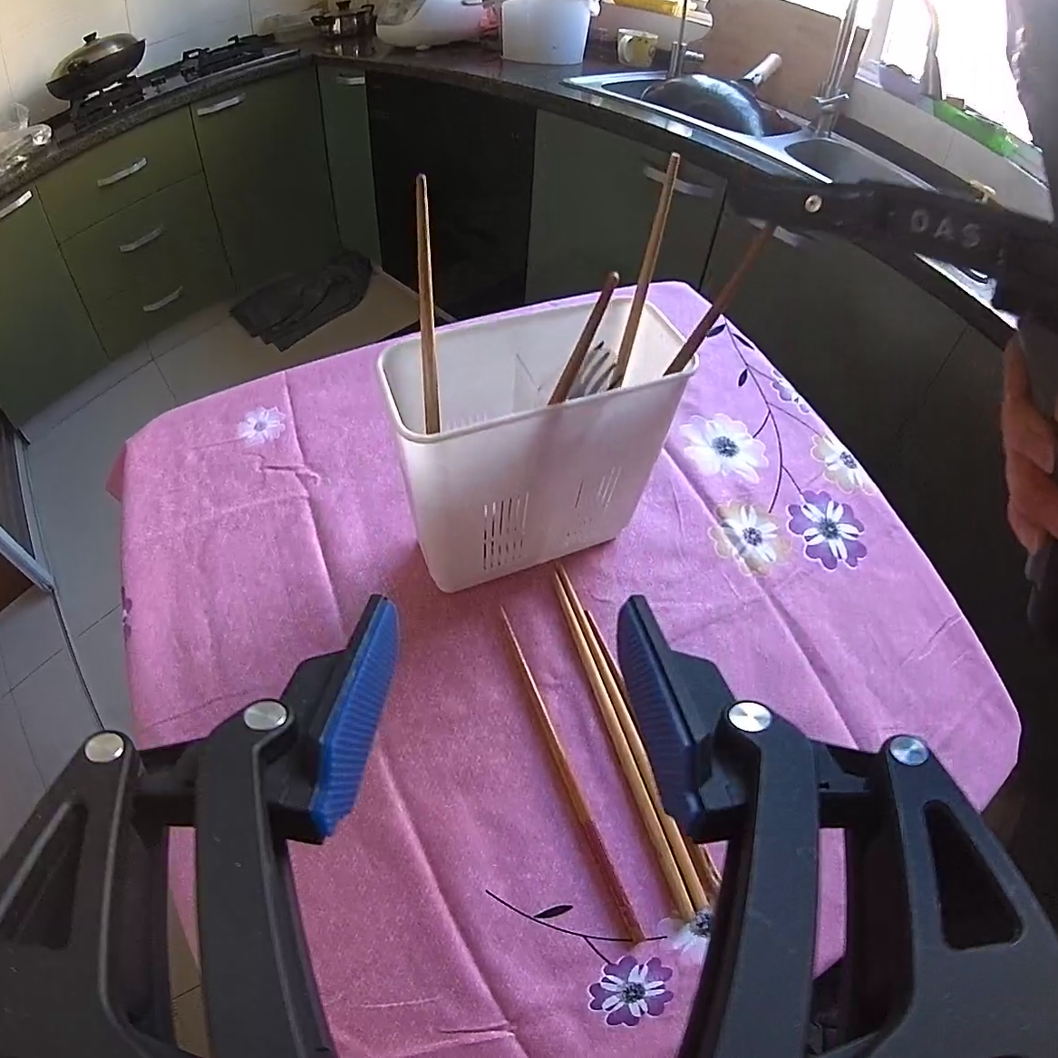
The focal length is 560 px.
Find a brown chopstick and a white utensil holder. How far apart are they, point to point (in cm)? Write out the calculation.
Brown chopstick: pixel (544, 720), depth ≈ 29.6 cm
White utensil holder: pixel (519, 482), depth ≈ 26.5 cm
Gap across the image ≈ 13.7 cm
Depth gap = 29.6 − 26.5 = 3.1 cm
Distance = √(gap across the image² + depth gap²) = √(13.7² + 3.1²) = 14.0 cm
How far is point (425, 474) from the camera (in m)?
0.237
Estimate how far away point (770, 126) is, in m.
0.836
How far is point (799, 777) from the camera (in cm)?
6.5
